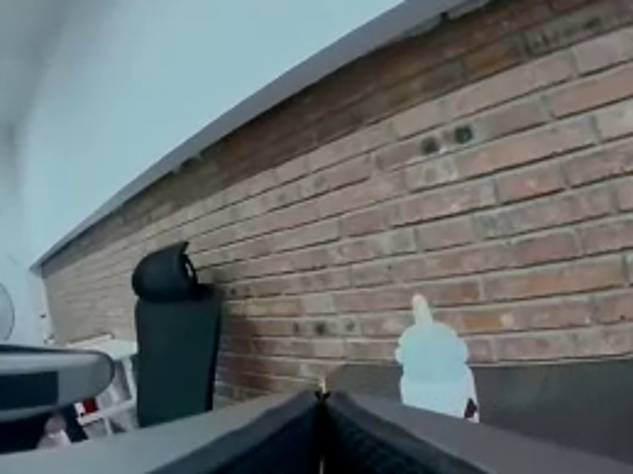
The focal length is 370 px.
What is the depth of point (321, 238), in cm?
89.5
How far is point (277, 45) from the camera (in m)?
0.757
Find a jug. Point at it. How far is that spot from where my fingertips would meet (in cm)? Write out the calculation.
Where the fingertips would meet: pixel (307, 385), depth: about 10.7 cm
Jug: pixel (436, 367), depth: about 37.4 cm
Ahead = object depth - fingertip depth = 37.4 - 10.7 = 26.7 cm
Right of the fingertips: about 12.1 cm
Down from the fingertips: about 11.5 cm
Distance = sqrt(ahead^2 + right^2 + down^2) = sqrt(26.7^2 + 12.1^2 + 11.5^2) = 31.5 cm
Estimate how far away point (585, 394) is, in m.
0.442
